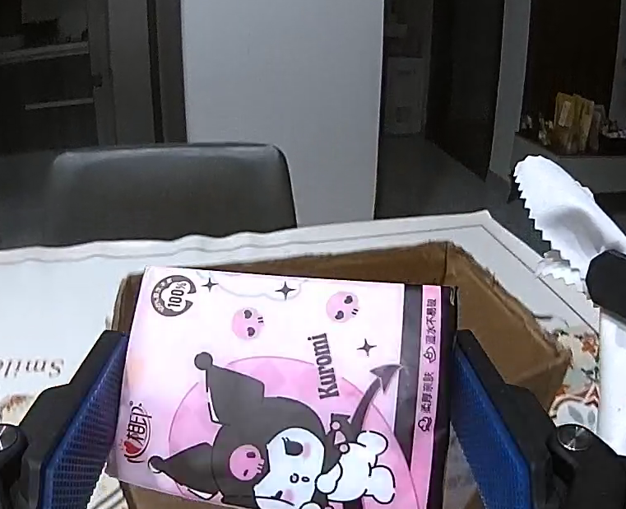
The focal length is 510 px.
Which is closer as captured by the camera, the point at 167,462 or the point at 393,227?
the point at 167,462

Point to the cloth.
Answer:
(563, 198)

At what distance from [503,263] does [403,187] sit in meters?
2.241

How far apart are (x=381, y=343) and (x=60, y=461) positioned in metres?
0.065

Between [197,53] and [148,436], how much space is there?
1.367 meters

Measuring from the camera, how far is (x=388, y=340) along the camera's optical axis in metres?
0.103

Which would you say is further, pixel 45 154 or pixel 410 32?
pixel 410 32

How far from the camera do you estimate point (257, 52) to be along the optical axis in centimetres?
133.2

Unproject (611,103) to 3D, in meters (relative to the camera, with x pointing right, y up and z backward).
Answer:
(1.778, 0.840, -2.517)

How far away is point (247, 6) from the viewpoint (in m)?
1.263

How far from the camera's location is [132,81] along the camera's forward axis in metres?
1.427

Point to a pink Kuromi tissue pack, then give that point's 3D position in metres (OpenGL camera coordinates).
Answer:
(291,396), at (-0.004, -0.029, -0.100)

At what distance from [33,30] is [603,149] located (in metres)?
3.673

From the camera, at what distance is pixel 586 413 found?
15.52 inches

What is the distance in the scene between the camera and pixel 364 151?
155.2 cm

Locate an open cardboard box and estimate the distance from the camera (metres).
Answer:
(504, 305), 0.296 metres

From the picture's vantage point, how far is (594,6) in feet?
7.210

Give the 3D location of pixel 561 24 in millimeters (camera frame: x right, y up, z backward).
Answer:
(1325, 1164, -2224)

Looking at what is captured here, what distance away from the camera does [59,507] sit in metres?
0.069

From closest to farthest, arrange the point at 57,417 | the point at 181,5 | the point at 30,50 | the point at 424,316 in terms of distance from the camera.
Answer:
the point at 57,417, the point at 424,316, the point at 181,5, the point at 30,50
